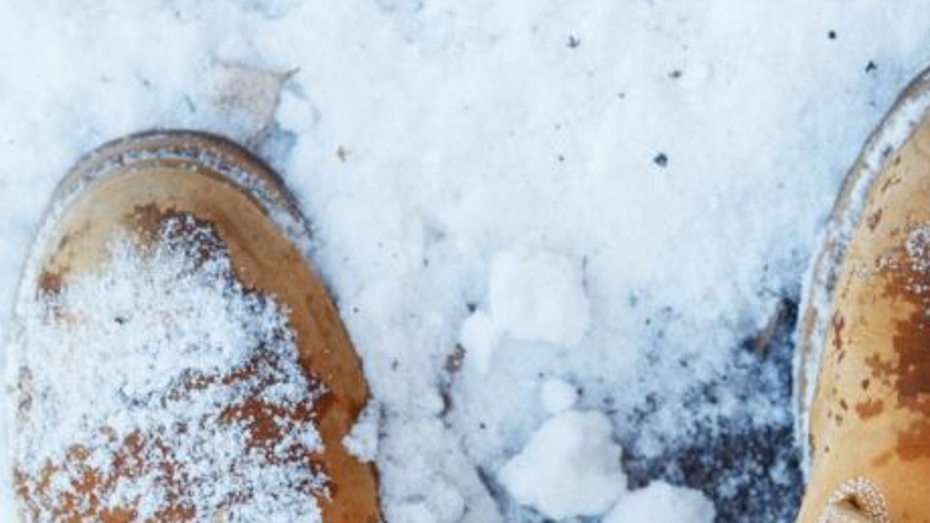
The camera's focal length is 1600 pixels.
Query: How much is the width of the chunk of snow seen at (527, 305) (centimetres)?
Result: Around 4.2 centimeters.
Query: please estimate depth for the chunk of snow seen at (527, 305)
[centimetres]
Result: Around 46.8 centimeters.
